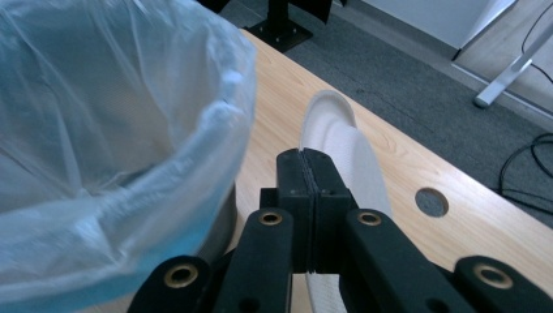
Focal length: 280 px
In this photo, of the point at column 331, row 47 and the point at column 258, row 82, the more distant one is the point at column 331, row 47.
From the lens, the point at column 510, row 252 is about 1.3 ft away.
Comparing how far the point at column 296, row 24 and the point at column 504, row 89 are from the camera, the nearer is the point at column 504, row 89.
The point at column 148, row 97 sits 1.1 ft from the camera.
